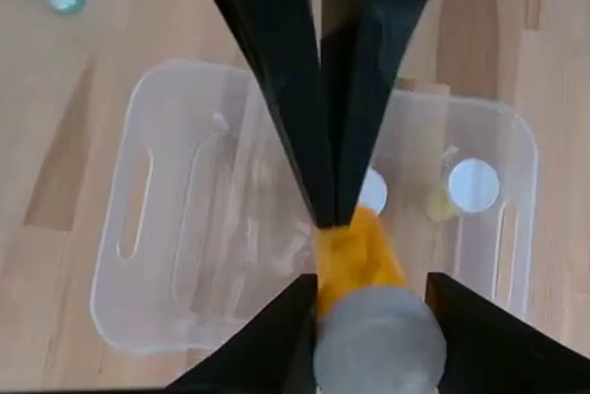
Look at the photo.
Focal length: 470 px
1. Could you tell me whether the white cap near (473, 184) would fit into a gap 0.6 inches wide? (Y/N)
N.
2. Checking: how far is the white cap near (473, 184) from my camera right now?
Close to 23.2 centimeters.
